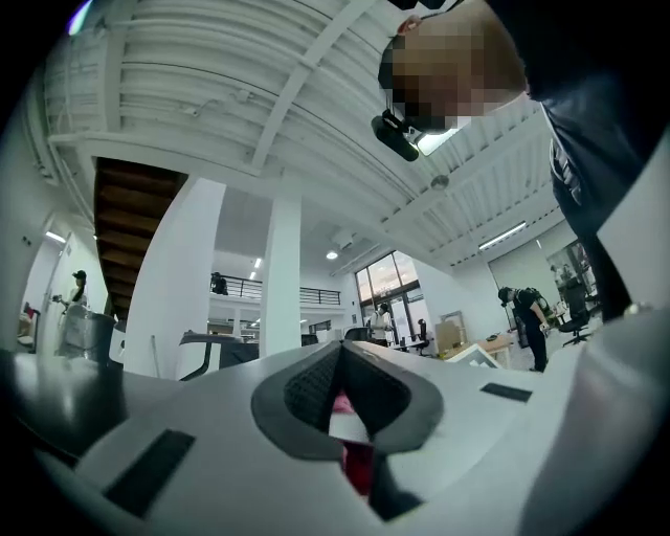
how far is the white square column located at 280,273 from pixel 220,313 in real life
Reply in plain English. That's roughly 6.47 meters.
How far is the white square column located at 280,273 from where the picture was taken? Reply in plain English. I'd say 1.03 meters.
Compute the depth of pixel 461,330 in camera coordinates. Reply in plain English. 3.88 meters from the camera.
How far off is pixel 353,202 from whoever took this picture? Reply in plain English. Around 2.04 meters.
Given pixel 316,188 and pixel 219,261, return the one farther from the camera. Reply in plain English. Pixel 219,261.
